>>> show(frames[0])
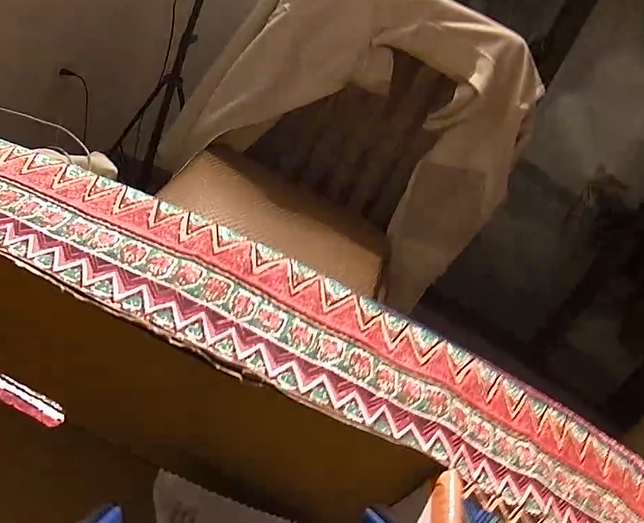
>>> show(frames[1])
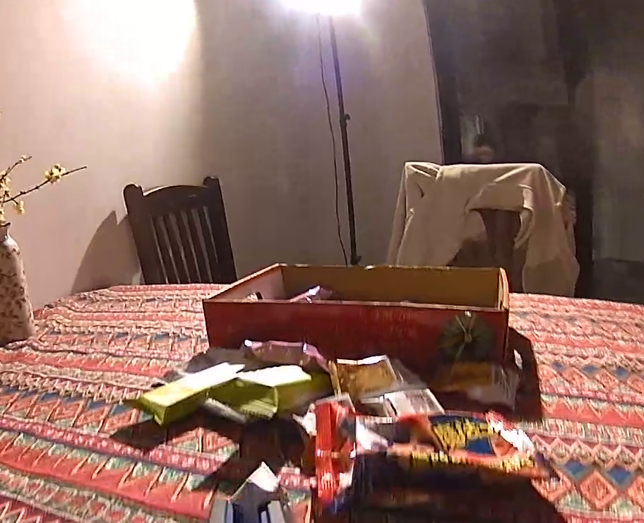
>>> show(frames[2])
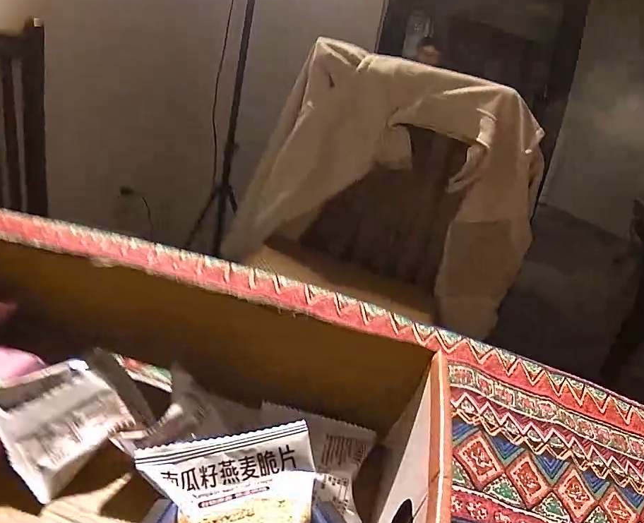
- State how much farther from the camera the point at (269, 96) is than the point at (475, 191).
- 58.0 cm
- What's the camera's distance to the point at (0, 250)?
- 28.1 cm
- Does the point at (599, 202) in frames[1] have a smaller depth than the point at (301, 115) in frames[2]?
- no
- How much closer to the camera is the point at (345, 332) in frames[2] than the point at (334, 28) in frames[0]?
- 59.3 cm
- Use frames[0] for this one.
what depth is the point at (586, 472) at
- 31.3 cm
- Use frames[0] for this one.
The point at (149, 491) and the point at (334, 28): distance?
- 84.2 cm
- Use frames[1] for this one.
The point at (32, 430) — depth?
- 41.2 cm
